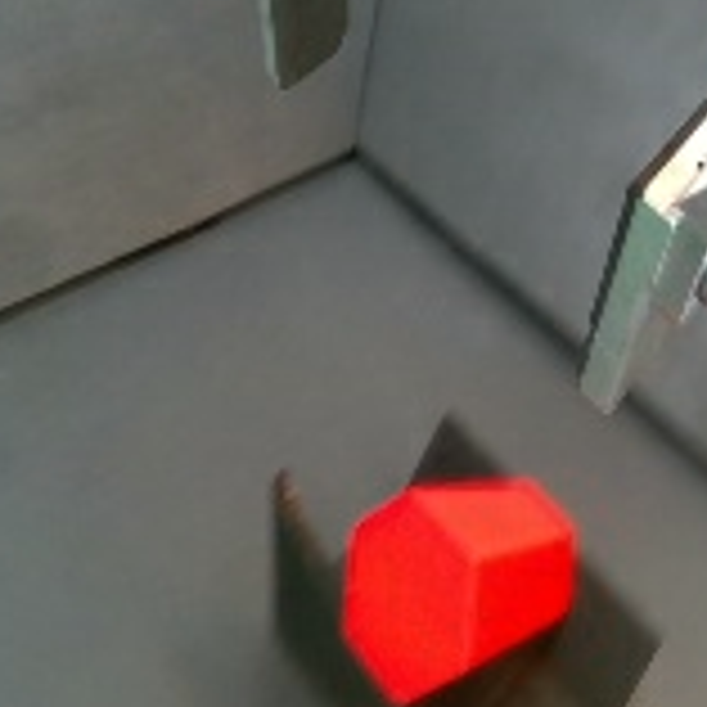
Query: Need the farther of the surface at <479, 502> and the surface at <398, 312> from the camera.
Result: The surface at <398, 312>
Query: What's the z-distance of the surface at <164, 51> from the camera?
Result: 44.9 centimeters
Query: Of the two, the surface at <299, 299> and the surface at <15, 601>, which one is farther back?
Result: The surface at <299, 299>
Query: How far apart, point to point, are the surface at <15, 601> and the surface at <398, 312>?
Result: 23.5 centimeters
